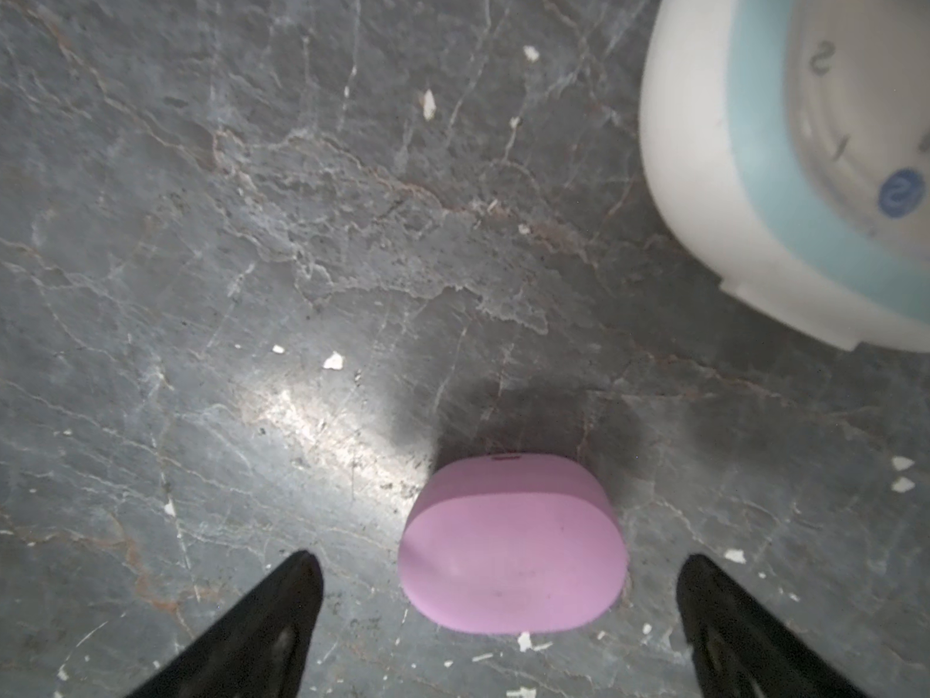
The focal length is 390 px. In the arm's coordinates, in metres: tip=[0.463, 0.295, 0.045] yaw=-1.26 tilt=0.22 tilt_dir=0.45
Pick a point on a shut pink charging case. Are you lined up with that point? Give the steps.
Shut pink charging case: pixel (512, 543)
Going straight down, the gripper lands at: (498, 562)
Error right in the image: about 0.003 m
Error up in the image: about 0.005 m
Image right, in the arm's axes = (cos(yaw), sin(yaw)) = (cos(-1.26), sin(-1.26)) = (0.306, -0.952)
Image up, in the arm's axes = (-sin(yaw), cos(yaw)) = (0.952, 0.306)
Move = error right * image right + error up * image up = 0.003 * (0.306, -0.952) + 0.005 * (0.952, 0.306) = (0.006, -0.001) m
New position = tip + move = (0.463, 0.295) + (0.006, -0.001) = (0.469, 0.294) m
Distance to move = sqrt(0.006^2 + (-0.001)^2) = 0.006 m
Lined up (within 0.02 m)? 0.006 < 0.02, so yes
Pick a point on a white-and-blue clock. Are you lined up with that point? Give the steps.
White-and-blue clock: pixel (877, 176)
Going straight down, the gripper lands at: (498, 562)
Error right in the image: about 0.068 m
Error up in the image: about 0.082 m
Image right, in the arm's axes = (cos(yaw), sin(yaw)) = (cos(-1.26), sin(-1.26)) = (0.306, -0.952)
Image up, in the arm's axes = (-sin(yaw), cos(yaw)) = (0.952, 0.306)
Move = error right * image right + error up * image up = 0.068 * (0.306, -0.952) + 0.082 * (0.952, 0.306) = (0.099, -0.040) m
New position = tip + move = (0.463, 0.295) + (0.099, -0.040) = (0.562, 0.255) m
Distance to move = sqrt(0.099^2 + (-0.040)^2) = 0.107 m
Lined up (within 0.02 m)? 0.107 >= 0.02, so no
